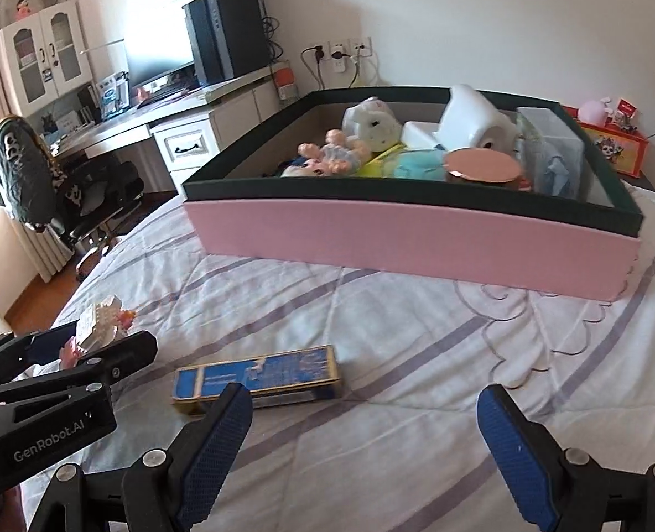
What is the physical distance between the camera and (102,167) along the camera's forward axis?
149.1 centimetres

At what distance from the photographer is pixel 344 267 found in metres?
0.208

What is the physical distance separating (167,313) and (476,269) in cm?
18.9

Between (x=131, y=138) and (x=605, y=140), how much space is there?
68.18 inches

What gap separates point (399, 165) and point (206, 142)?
3.248 feet

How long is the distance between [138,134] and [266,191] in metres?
1.245

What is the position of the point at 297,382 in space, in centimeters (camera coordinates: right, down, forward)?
(-1.3, 4.8, 13.7)

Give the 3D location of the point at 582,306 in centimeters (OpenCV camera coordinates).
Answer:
(13.9, 1.9, 14.8)

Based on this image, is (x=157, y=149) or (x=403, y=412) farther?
(x=157, y=149)

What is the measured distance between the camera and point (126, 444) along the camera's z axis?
0.133 meters

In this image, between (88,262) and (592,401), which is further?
(88,262)

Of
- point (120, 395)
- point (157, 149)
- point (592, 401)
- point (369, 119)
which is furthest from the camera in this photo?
point (157, 149)

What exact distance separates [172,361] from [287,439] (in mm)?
84

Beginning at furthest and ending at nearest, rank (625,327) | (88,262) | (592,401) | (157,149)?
(157,149) > (88,262) > (625,327) > (592,401)

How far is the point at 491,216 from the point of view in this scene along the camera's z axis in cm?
15.1

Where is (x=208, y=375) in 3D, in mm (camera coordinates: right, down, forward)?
(-56, 49, 146)

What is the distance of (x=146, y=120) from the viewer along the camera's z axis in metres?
1.066

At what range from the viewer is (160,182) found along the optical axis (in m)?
2.128

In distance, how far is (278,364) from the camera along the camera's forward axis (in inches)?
5.73

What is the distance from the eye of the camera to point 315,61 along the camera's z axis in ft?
4.078

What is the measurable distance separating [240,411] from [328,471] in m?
0.045

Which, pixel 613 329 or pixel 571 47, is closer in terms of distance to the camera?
pixel 613 329

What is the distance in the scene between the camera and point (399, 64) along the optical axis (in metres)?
1.152
